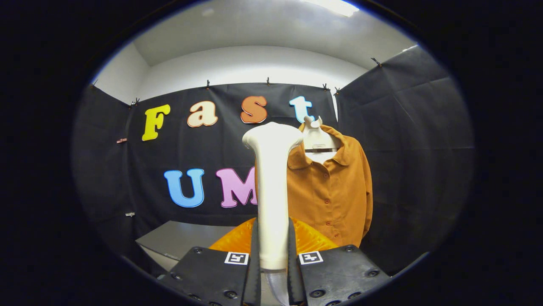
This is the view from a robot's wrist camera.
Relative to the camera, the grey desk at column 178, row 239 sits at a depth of 35.0 centimeters.
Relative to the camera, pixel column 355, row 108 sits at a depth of 94.0 centimeters.
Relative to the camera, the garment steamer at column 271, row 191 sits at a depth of 12.8 centimeters.
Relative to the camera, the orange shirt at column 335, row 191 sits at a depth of 41.5 centimeters.
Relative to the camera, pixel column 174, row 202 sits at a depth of 74.2 centimeters.
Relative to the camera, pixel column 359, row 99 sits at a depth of 86.3 centimeters.
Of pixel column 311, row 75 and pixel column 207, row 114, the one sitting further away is pixel column 311, row 75.
